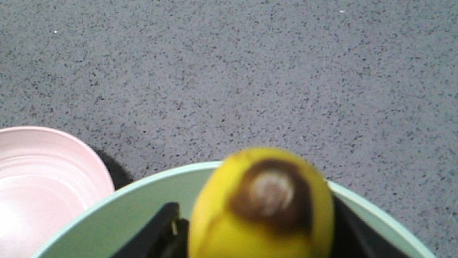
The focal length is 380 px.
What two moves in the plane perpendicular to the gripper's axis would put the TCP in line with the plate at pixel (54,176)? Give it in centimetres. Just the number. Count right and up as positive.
-15.1, -7.1
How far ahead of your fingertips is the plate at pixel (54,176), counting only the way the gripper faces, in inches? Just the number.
6.4
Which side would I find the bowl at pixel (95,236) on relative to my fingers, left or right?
left
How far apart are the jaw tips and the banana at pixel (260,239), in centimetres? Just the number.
3.2
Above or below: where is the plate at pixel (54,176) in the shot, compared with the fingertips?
above
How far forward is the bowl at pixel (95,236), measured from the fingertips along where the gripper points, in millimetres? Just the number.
50
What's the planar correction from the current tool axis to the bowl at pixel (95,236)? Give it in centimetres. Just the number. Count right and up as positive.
-7.3, -4.1
